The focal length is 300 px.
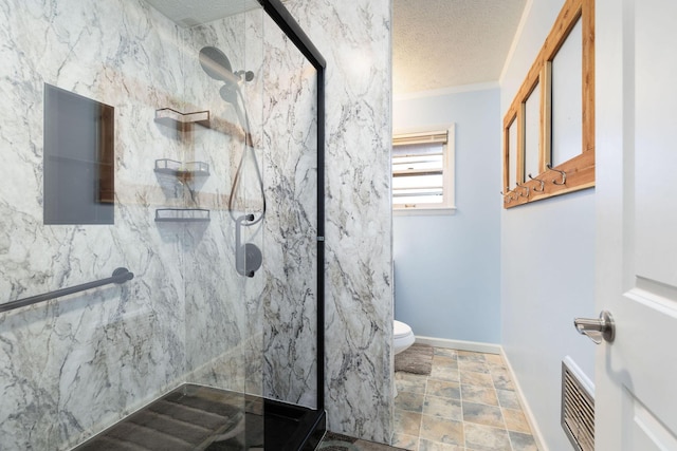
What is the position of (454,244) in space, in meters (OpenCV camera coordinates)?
(1.10, 0.18, 2.84)

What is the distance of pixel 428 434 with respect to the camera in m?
1.67

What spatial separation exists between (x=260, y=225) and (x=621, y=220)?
1.32 metres

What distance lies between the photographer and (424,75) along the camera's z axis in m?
2.65

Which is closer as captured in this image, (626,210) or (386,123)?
(626,210)

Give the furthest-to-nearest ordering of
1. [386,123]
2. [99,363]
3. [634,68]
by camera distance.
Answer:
[386,123] > [99,363] > [634,68]

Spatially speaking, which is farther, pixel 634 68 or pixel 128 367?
pixel 128 367

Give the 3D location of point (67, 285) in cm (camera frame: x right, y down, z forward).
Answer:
(-106, 23, 116)

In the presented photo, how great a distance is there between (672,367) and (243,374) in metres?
1.27

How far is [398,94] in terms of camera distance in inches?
118

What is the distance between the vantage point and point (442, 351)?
9.17 ft

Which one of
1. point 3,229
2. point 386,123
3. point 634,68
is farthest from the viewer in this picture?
point 386,123

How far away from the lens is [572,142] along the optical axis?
1.21 metres

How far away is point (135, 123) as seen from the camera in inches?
50.9

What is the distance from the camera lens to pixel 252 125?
4.39 feet

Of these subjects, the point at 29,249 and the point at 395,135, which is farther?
the point at 395,135

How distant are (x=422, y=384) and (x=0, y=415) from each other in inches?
86.6

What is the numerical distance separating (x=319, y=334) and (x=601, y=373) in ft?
4.23

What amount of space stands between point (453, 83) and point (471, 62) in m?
0.34

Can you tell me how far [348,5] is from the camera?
1640 millimetres

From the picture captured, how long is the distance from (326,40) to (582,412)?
2.04 metres

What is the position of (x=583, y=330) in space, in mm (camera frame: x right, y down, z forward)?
(493, 211, 599)

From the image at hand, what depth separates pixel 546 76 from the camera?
1.51 meters
